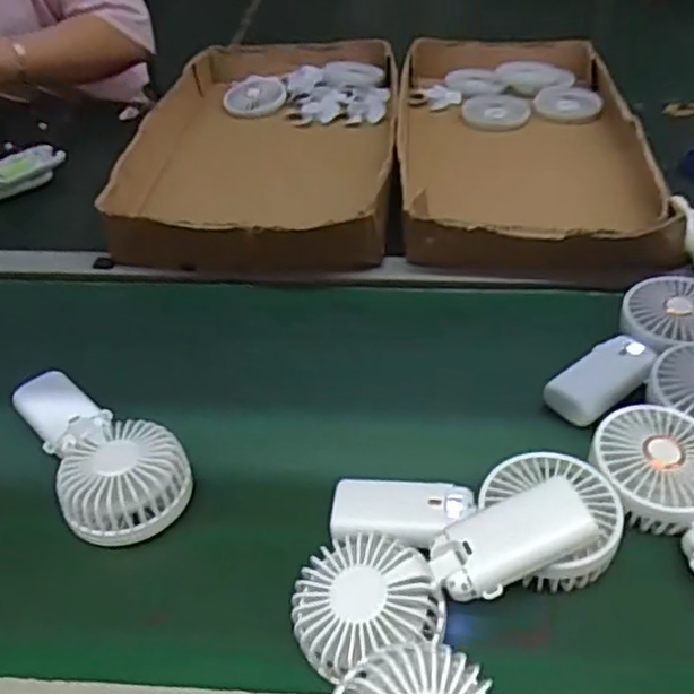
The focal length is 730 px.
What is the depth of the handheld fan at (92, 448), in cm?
54.8
